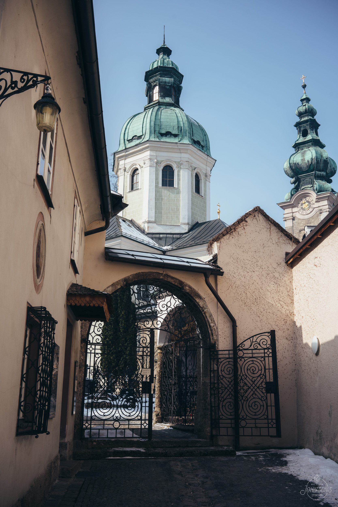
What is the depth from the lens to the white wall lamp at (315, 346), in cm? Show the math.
Edges: (315, 336), (315, 354)
Physical size across the view: about 33.5 cm
Apparent size = 354 - 336 = 18 px
Focal length: about 480 px
Distance from the camera = focal length * physical size / apparent size = 480 * 33.5 / 18 = 893.3 cm
